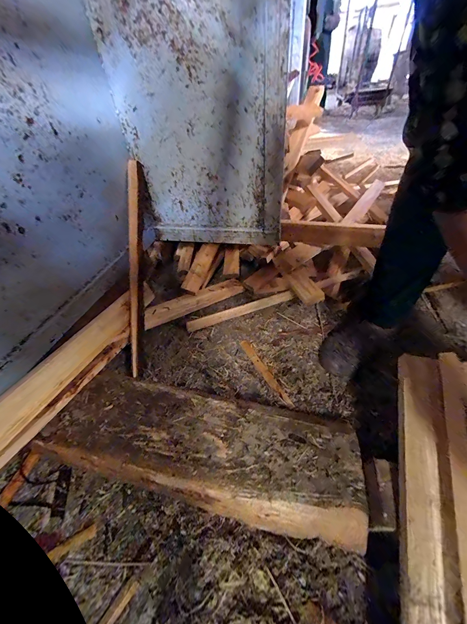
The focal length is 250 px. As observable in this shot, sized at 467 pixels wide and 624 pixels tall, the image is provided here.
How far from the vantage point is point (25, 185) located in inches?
13.74

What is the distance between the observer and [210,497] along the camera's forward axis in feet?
1.078

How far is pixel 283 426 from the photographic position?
38.9 centimetres

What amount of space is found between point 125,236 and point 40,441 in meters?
0.417

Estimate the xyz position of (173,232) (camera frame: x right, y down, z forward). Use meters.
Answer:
(-0.160, -0.213, 0.664)

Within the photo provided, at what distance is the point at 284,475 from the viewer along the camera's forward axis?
1.108 feet

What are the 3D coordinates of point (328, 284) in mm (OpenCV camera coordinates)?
(247, -70, 648)

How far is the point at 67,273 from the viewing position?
433 millimetres

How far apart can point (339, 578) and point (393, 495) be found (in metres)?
0.119

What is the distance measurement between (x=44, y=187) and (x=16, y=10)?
0.675 ft

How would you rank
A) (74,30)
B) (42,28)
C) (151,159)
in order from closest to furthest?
(42,28), (74,30), (151,159)

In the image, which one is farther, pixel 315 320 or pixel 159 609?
pixel 315 320

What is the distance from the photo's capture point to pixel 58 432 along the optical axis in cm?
37.8

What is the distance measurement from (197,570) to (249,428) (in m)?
0.174

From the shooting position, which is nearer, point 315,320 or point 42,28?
point 42,28

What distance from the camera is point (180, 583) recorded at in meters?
0.302

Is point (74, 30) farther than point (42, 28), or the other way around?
point (74, 30)

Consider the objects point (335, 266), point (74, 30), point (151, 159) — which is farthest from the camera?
point (335, 266)

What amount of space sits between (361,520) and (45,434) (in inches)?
17.90

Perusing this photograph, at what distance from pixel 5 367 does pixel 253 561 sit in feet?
1.365

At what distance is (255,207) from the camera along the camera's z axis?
23.14 inches

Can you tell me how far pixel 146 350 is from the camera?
0.557 meters

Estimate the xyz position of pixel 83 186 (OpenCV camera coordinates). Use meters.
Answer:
(-0.269, -0.224, 0.445)
